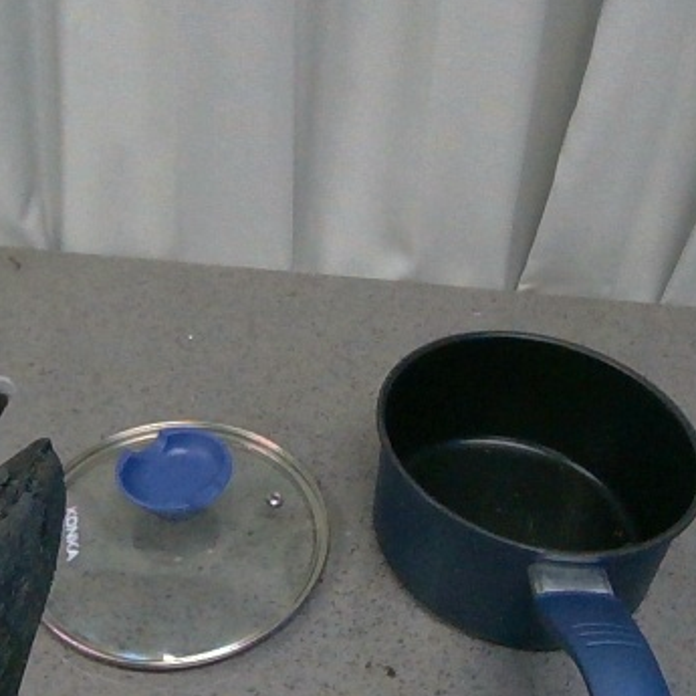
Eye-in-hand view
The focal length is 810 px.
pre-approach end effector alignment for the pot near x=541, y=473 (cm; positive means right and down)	13.1, 26.7
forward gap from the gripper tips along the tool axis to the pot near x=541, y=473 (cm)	31.1
